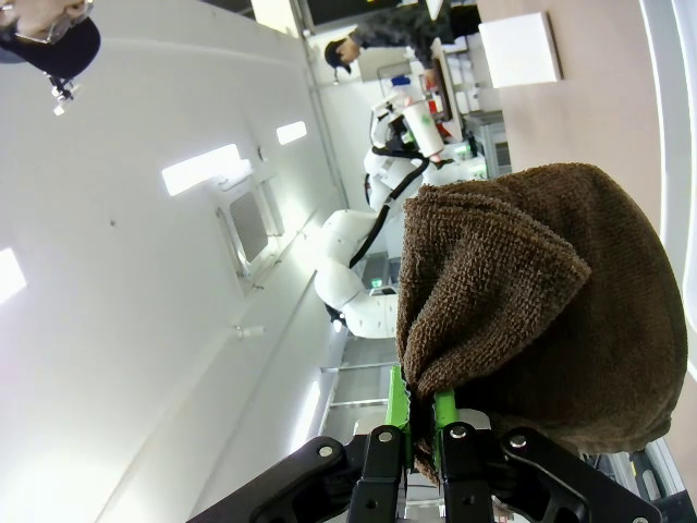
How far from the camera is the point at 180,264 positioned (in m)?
2.364

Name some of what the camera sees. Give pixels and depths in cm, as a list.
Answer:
- cloth (534,316): 11.0 cm

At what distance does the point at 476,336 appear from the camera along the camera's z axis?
0.119m

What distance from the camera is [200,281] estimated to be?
253.7cm

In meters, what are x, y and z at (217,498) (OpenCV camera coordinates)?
(-0.791, 1.415, 2.146)

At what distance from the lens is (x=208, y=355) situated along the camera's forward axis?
2459mm

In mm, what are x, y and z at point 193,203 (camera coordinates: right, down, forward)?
(-1033, -488, 2590)

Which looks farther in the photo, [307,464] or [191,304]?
[191,304]

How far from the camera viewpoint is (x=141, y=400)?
1.824 metres

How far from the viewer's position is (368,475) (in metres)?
0.090

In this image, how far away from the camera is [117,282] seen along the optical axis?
183.1 centimetres

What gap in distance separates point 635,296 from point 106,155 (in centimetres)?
231.5

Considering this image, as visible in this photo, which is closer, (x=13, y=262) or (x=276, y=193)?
(x=13, y=262)

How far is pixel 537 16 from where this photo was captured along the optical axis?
1.412 ft

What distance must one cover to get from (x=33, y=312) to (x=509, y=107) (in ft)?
6.051

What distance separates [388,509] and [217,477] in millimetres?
2595

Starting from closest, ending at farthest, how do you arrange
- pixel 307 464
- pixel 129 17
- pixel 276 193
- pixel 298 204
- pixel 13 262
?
1. pixel 307 464
2. pixel 13 262
3. pixel 129 17
4. pixel 276 193
5. pixel 298 204

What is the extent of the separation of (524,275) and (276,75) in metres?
5.022
